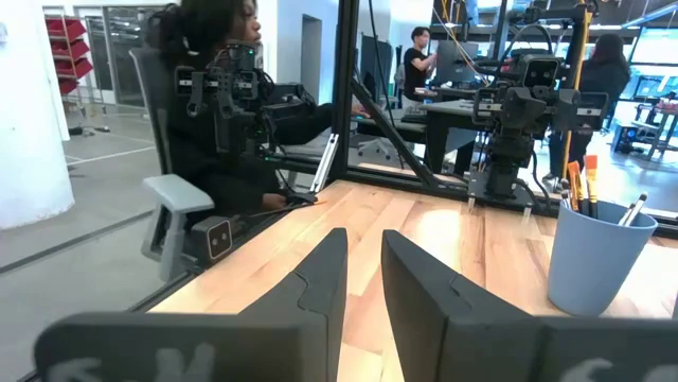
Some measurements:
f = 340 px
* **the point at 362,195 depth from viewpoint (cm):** 73
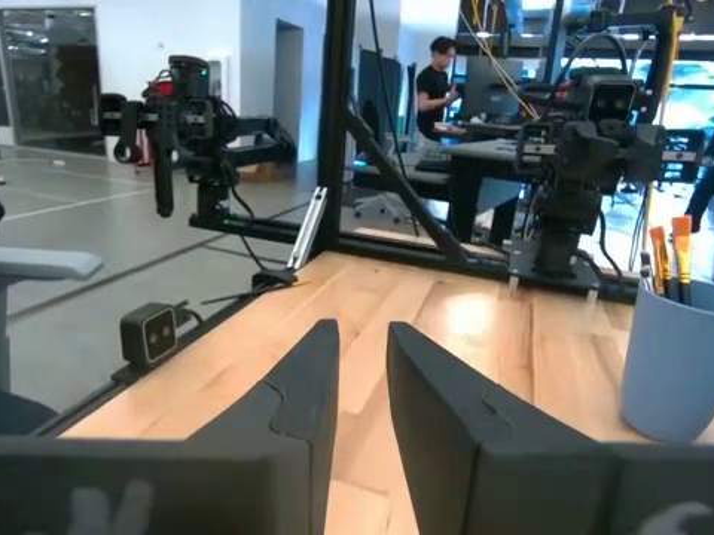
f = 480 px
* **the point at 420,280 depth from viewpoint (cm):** 73
